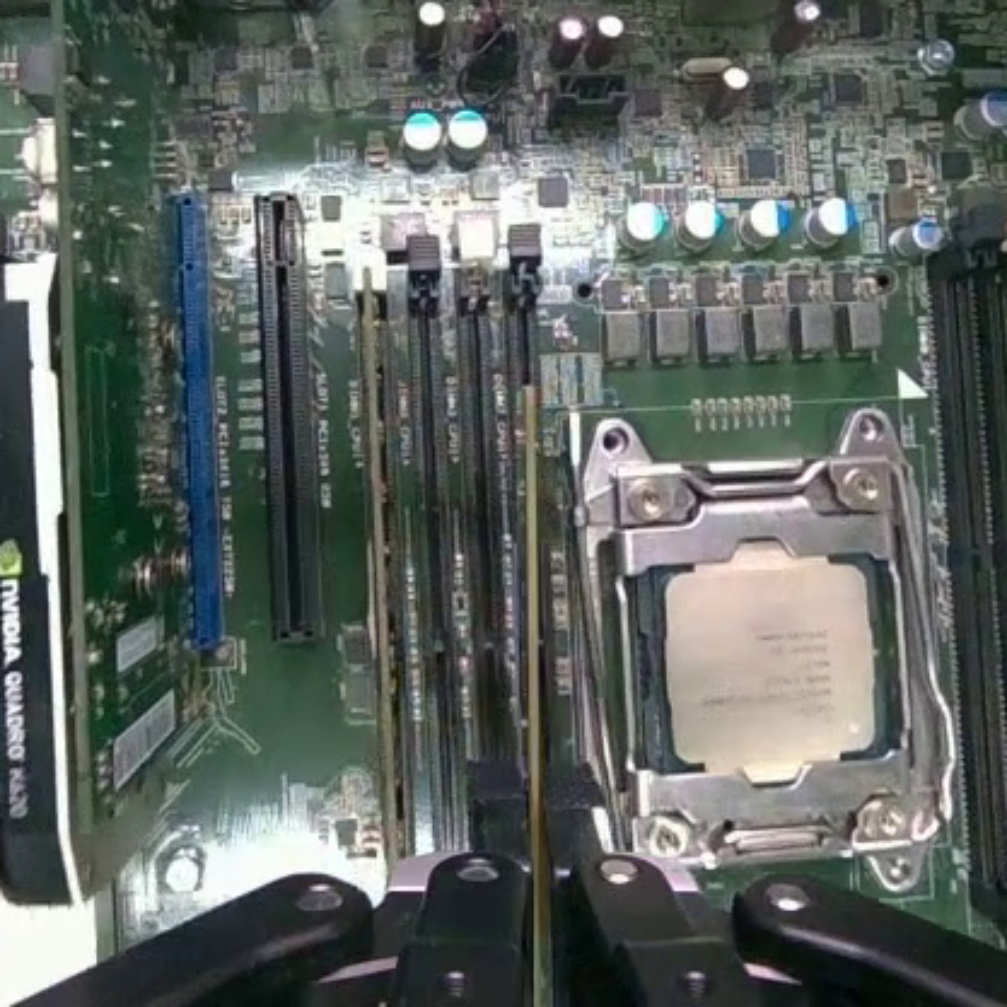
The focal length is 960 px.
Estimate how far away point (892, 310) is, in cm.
20.8
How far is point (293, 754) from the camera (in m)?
0.20
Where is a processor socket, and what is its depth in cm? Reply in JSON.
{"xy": [761, 655], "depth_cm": 19.6}
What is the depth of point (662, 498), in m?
0.20
